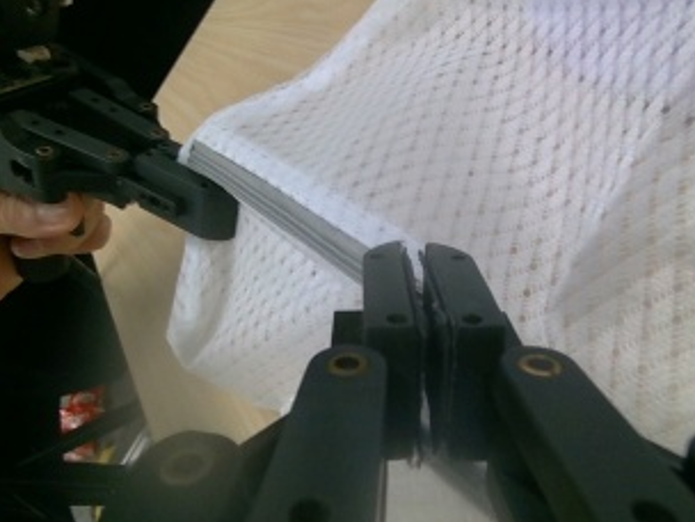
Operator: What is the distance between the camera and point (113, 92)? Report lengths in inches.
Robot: About 8.2in.
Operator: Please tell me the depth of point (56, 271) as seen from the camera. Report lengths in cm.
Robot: About 23.8cm.
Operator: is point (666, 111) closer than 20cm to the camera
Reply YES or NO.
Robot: YES.
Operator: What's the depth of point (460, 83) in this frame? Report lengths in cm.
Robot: About 18.3cm.
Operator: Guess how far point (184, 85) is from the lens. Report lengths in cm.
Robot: About 42.3cm.
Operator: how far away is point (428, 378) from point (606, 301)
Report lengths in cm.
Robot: About 7.1cm.
